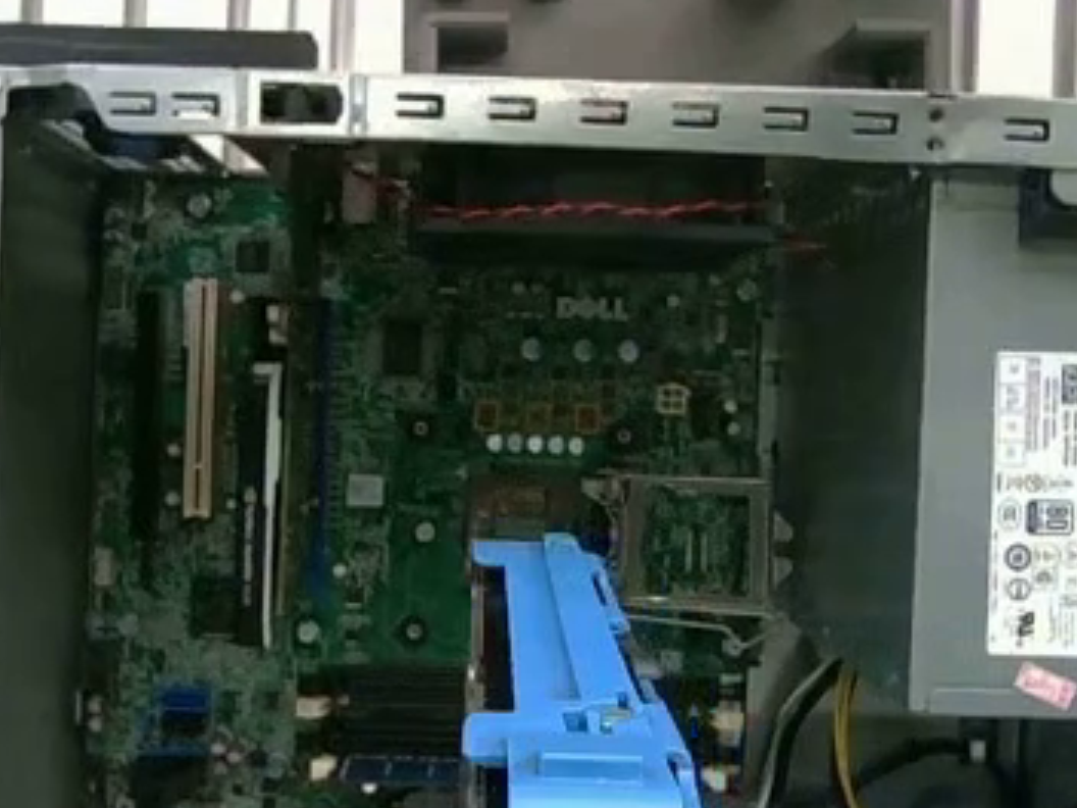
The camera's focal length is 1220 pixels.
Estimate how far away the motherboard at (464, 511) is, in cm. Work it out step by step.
Real span ≈ 24.2 cm
Edges: (100, 497), (772, 524)
Apparent span = √((772 - 100)² + (524 - 497)²) = 673 px
Distance = focal length · real span / apparent span = 1220 · 24.2 / 673 = 43.9 cm
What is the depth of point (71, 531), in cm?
41.2
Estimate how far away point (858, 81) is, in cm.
45.2
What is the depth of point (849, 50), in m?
0.435
